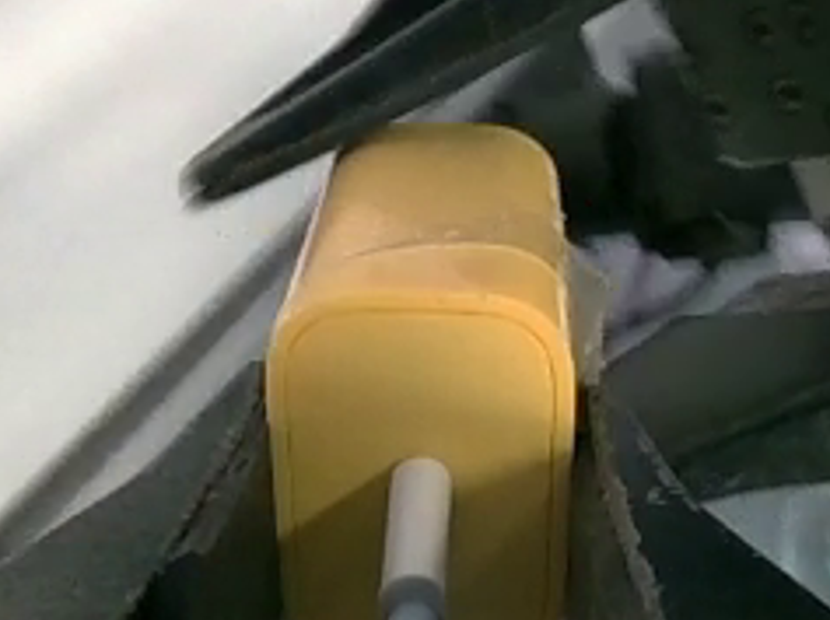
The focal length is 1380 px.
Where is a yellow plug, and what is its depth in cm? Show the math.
Pixel: (418, 341)
Edge pixels: (267, 399), (572, 399)
Size in the image = 572 - 267 = 305 px
Real size ~ 2.8 cm
Distance = focal length * real size / size in the image = 1380 * 2.8 / 305 = 12.7 cm
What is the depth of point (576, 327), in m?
0.137
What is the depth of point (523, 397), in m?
0.125
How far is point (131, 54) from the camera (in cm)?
42.9
